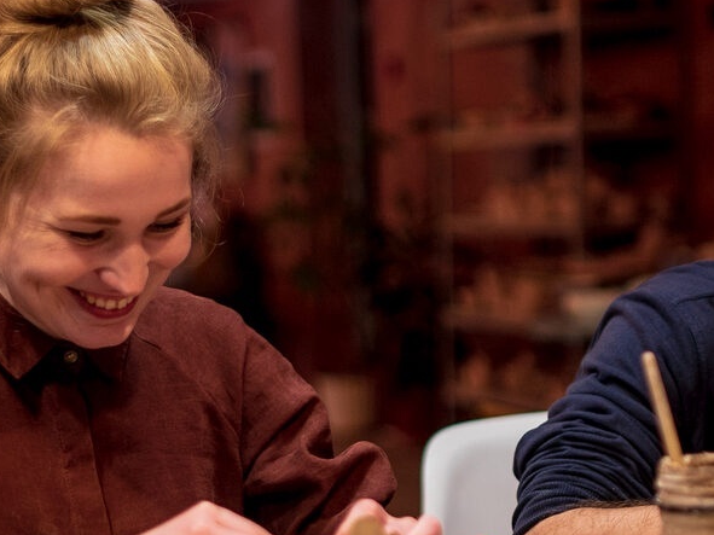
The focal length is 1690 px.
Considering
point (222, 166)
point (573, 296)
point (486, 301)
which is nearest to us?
point (222, 166)

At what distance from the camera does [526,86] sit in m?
7.08

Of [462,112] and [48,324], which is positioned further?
[462,112]

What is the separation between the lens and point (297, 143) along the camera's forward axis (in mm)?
9591

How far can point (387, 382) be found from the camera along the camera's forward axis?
337 inches

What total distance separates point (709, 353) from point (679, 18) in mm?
4433

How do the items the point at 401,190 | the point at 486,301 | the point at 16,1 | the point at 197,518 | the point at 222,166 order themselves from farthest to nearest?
the point at 401,190
the point at 486,301
the point at 222,166
the point at 16,1
the point at 197,518

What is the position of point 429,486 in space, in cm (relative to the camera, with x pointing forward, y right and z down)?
(207, 9, 27)

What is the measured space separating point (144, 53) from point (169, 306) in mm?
345

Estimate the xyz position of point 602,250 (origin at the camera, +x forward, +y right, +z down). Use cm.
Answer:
(639, 92, -6)

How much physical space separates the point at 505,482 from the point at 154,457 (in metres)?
0.60

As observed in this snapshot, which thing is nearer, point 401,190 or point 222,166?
point 222,166

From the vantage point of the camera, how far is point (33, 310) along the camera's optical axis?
157 cm

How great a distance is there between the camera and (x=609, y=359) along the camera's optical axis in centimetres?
185

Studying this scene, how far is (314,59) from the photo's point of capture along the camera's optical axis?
9.52 meters

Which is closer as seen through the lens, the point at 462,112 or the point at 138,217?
the point at 138,217

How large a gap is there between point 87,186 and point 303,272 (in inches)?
274

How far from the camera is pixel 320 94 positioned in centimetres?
951

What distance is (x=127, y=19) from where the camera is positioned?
1573 mm

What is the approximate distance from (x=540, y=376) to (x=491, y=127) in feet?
3.33

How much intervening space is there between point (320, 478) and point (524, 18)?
4.99m

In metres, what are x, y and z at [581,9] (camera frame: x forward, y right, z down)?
(6.16, 0.81, -0.93)

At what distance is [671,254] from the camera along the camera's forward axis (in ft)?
19.7
